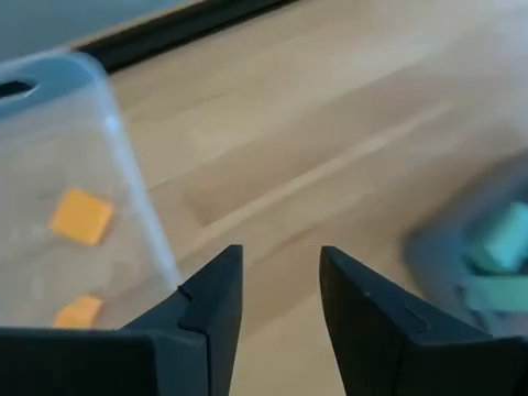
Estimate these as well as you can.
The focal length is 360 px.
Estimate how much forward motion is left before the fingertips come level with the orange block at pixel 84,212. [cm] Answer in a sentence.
In the pointing direction, the distance still to close between the jaws and the orange block at pixel 84,212 is 13.7 cm.
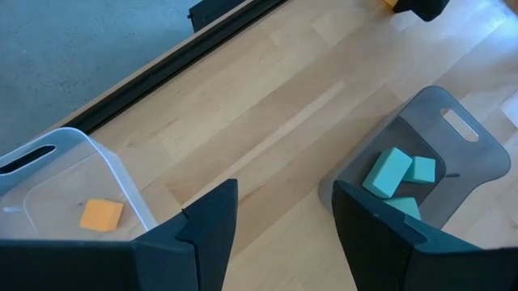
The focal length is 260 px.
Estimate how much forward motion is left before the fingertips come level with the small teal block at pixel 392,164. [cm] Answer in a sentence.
In the pointing direction, the distance still to close between the jaws and the small teal block at pixel 392,164 is 22.0 cm.
